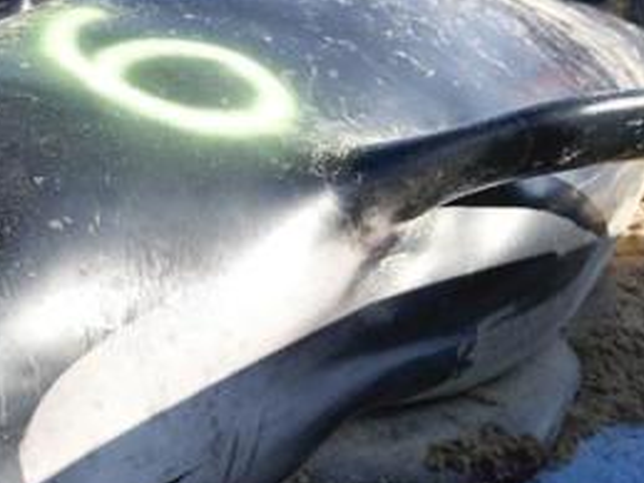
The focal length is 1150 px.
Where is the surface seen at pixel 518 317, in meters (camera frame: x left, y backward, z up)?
(-0.38, -2.33, -0.15)

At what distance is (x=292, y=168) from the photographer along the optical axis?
6.16 feet

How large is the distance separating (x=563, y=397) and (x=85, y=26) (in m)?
1.23

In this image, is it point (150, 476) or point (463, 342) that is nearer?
point (150, 476)

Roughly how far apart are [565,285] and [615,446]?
0.35 metres

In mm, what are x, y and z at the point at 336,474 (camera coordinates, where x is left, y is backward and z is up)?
(-27, -2095, -423)

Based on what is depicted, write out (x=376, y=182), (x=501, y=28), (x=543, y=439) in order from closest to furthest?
(x=376, y=182)
(x=543, y=439)
(x=501, y=28)

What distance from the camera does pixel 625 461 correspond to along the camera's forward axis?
2.41m

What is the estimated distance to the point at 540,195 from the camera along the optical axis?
2290 millimetres

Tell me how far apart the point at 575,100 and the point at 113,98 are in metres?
0.75

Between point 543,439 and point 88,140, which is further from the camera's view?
point 543,439

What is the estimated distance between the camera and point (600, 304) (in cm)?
302

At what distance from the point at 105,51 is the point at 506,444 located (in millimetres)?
1060

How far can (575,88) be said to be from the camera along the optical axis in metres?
2.73

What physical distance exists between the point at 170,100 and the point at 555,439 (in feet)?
3.57

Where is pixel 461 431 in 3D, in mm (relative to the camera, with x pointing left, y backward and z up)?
(-263, -2251, -366)

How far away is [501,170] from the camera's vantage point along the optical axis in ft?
6.45

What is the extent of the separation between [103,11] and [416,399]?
969mm

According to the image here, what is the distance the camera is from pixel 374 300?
1.95 m

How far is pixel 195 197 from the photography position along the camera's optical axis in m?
1.73

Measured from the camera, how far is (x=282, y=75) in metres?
2.10

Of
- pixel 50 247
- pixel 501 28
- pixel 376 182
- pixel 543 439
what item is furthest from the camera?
pixel 501 28

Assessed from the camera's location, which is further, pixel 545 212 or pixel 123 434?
pixel 545 212
